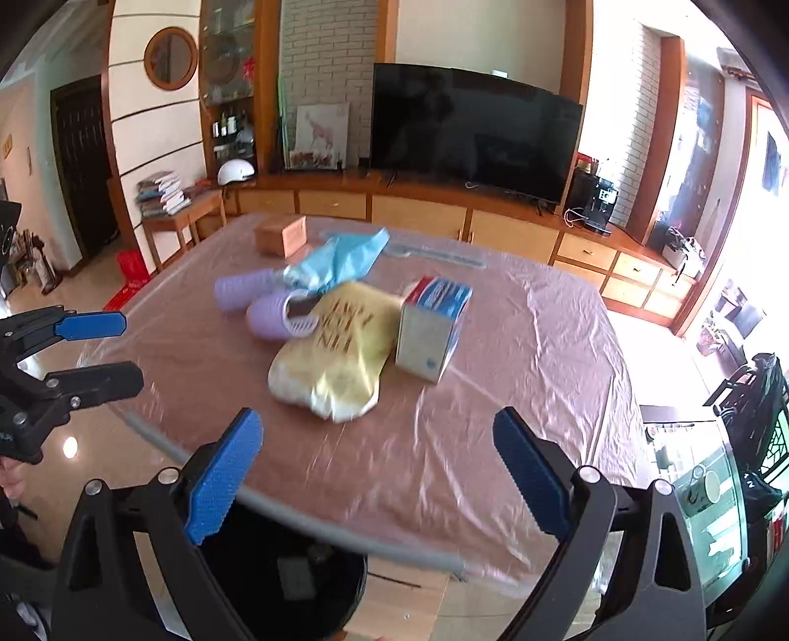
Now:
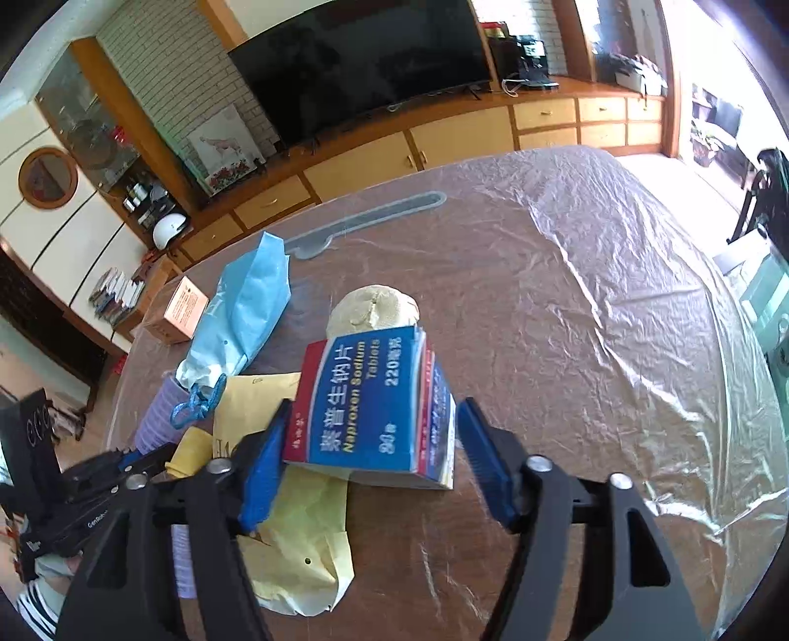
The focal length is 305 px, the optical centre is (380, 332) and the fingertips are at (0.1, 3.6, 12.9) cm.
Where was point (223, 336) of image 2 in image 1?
[327, 266]
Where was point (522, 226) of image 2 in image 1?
[520, 299]
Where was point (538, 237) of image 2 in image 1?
[525, 307]
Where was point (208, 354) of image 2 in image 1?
[313, 270]
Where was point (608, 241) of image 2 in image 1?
[563, 326]
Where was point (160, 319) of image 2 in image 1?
[276, 231]
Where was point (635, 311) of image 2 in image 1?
[561, 360]
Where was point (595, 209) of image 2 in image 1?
[566, 311]
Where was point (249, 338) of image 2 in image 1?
[342, 275]
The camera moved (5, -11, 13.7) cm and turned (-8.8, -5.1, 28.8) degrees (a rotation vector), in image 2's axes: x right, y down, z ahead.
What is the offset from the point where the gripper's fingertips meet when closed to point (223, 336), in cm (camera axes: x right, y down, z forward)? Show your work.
Same point in image 1: (327, 266)
Lens distortion: too large to triangulate
Depth: about 18.8 cm
Right of the camera: about -10.7 cm
Down from the camera: about 0.3 cm
Offset = (right, down, depth) - fingertips = (-10.7, 0.3, 18.8) - (0.1, 3.6, 12.9) = (-10.8, -3.3, 5.9) cm
Would the fingertips close on that exact spot? no
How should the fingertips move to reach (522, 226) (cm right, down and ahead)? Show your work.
Same point in image 1: (520, 299)
Lens distortion: significant, but it mostly cancels in the depth
With the camera's turn undone = (520, 299) rotated by (8.8, 5.1, -28.8) degrees = (512, 172)
Disparity in y = 172 - 226 = -54 px
Pixels from centre = 172 - 332 = -160 px
Depth = (focal length * move down - pixels from centre * move ahead) / disparity = (305 * (-11) - (-160) * 13.7) / (-54) = (-3355 - (-2192)) / (-54) = -1163 / (-54) = 21.5 cm
Right of the camera: about 11.4 cm
Down from the camera: about -8.5 cm
Offset = (right, down, depth) - fingertips = (11.4, -8.5, 21.5) - (0.1, 3.6, 12.9) = (11.3, -12.1, 8.6) cm
Would the fingertips close on that exact spot? no
